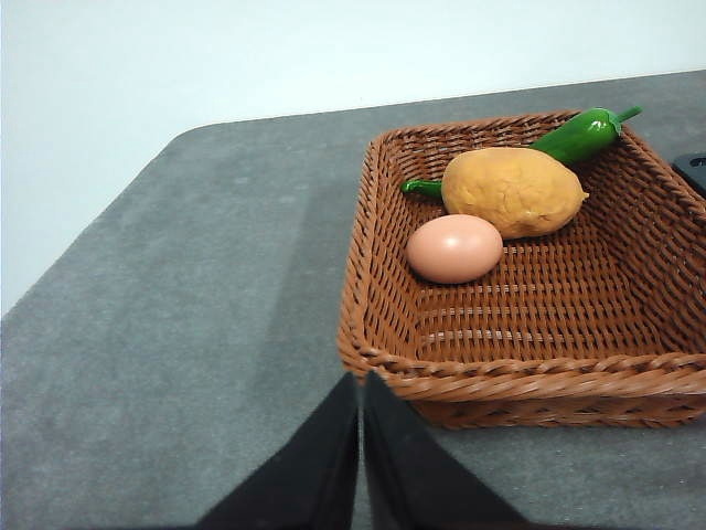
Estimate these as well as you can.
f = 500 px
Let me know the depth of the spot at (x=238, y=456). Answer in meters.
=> 0.247
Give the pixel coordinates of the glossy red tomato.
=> No glossy red tomato in this image
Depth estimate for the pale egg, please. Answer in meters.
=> 0.303
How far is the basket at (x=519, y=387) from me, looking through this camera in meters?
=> 0.189
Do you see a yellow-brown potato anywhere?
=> Yes
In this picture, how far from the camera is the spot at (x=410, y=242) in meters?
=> 0.316
